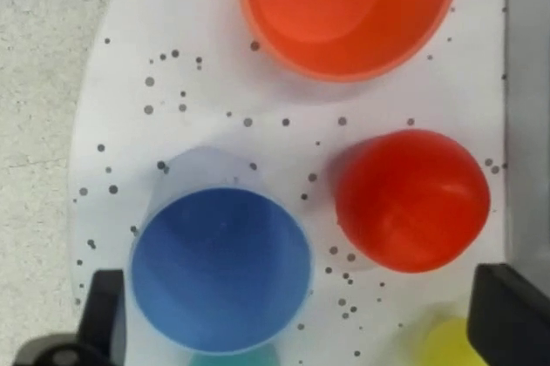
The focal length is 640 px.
Operator: More than 9.7 centimetres wide: is that true of the red toy fruit at <412, 199>? Answer yes or no.
Robot: no
Operator: Tell me how far into the scene the red toy fruit at <412, 199> sits, measured from the camera. Tell me briefly.
Robot: It's about 19.2 centimetres away.
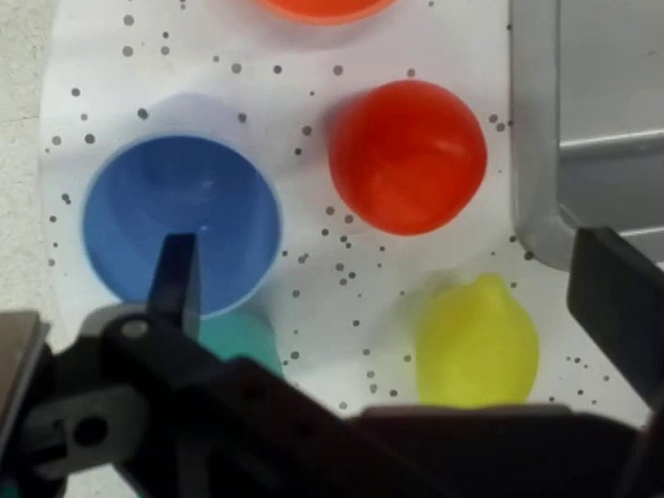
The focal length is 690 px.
Operator: More than 8 centimetres wide: is that true of the red ball at <409, 158>? Answer yes or no.
Robot: no
Operator: Tell me how far into the scene the red ball at <409, 158> sits, measured from the camera. Tell me briefly.
Robot: It's about 19.3 centimetres away.
